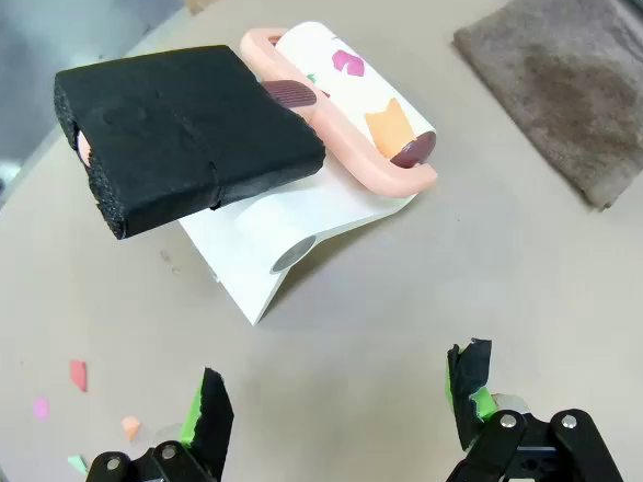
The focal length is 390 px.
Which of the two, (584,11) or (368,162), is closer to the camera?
(368,162)

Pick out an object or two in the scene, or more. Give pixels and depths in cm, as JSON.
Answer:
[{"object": "lint roller", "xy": [364, 93], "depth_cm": 19.2}, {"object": "white stand", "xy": [265, 254], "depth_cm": 15.8}, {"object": "black foam handle", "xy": [190, 133], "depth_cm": 13.2}]

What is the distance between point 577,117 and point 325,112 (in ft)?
0.587

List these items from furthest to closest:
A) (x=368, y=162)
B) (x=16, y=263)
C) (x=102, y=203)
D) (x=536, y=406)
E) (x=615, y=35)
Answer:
(x=16, y=263) → (x=615, y=35) → (x=536, y=406) → (x=368, y=162) → (x=102, y=203)

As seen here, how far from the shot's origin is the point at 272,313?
0.243 metres

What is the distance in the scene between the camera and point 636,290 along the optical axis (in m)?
0.209

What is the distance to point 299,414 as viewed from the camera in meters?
0.231

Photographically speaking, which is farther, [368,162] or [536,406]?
[536,406]

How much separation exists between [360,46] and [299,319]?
0.198 metres

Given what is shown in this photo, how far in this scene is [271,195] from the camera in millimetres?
160

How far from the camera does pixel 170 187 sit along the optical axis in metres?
0.117

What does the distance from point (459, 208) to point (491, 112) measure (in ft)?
0.245

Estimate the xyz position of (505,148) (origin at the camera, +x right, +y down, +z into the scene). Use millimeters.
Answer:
(121, -63, 239)

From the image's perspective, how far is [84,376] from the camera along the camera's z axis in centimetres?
25.8

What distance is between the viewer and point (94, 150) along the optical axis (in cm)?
11.3

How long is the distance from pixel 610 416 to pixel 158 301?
0.324 meters

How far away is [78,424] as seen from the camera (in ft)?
0.828

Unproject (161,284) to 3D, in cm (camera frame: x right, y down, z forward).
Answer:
(-11.1, 2.9, 25.9)
